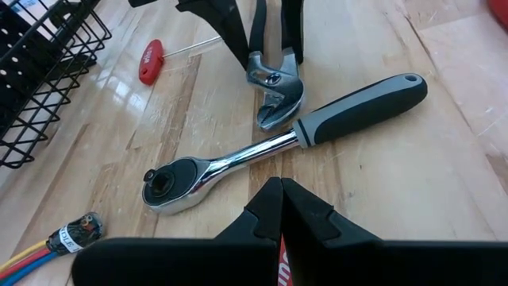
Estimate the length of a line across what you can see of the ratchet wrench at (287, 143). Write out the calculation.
True size ≈ 19.1 cm
Endpoints: (144, 198), (426, 90)
Size in the image = sqrt((426 - 144)^2 + (198 - 90)^2) = 302 px
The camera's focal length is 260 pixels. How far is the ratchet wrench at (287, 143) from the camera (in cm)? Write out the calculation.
Distance from the camera = focal length * true size / size in the image = 260 * 19.1 / 302 = 16.4 cm
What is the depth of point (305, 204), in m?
0.078
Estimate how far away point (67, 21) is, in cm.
50.9
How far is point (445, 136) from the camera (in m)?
0.146
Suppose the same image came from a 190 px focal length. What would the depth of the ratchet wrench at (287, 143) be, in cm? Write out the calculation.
Distance from the camera = focal length * true size / size in the image = 190 * 19.1 / 302 = 12.0 cm
